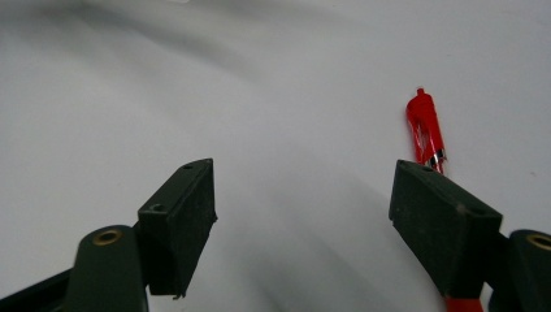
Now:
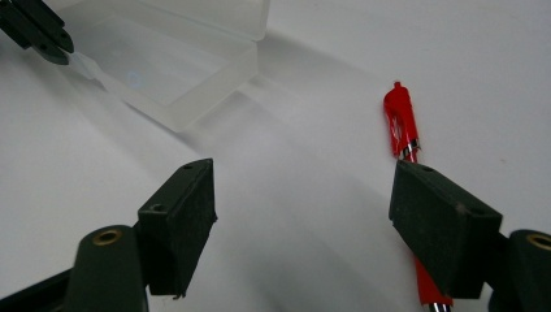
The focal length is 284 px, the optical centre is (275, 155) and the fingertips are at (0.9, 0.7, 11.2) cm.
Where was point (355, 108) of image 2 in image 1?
[377, 115]
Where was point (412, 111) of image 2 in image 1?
[437, 119]
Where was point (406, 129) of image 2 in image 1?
[431, 138]
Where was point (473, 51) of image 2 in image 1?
[498, 57]
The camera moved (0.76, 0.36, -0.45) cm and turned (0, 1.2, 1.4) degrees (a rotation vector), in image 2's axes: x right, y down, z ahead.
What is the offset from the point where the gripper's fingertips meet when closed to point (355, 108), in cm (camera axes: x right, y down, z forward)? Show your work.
Match in image 1: (377, 115)
Lens distortion: small, but the shift is too small to rely on once the turn is undone
Depth by eye ≈ 18.1 cm
Right of the camera = (x - centre x) × depth / focal length = (355 - 275) × 18.1 / 284 = 5.1 cm
Down from the camera = (y - centre y) × depth / focal length = (108 - 155) × 18.1 / 284 = -3.0 cm
Offset = (right, down, depth) - fingertips = (5.1, -3.0, 18.1) - (0.9, 0.7, 11.2) = (4.2, -3.7, 6.9) cm
Would the fingertips close on that exact spot? no
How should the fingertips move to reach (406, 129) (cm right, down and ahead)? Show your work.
Match in image 1: (431, 138)
Lens distortion: small
Corrected for the turn = (431, 138) rotated by (0, -1.2, -1.4) degrees = (423, 134)
Parallax in x = 423 - 406 = 17 px
Pixels from centre = 423 - 275 = 148 px
Depth = (focal length × move right - pixels from centre × move ahead) / parallax = (284 × 0.76 - 148 × (-0.45)) / 17 = (215.84 - (-66.6)) / 17 = 282.44 / 17 = 16.6 cm
Right of the camera = (x - centre x) × depth / focal length = (406 - 275) × 16.6 / 284 = 7.7 cm
Down from the camera = (y - centre y) × depth / focal length = (129 - 155) × 16.6 / 284 = -1.5 cm
Offset = (right, down, depth) - fingertips = (7.7, -1.5, 16.6) - (0.9, 0.7, 11.2) = (6.8, -2.2, 5.4) cm
Would the fingertips close on that exact spot? no
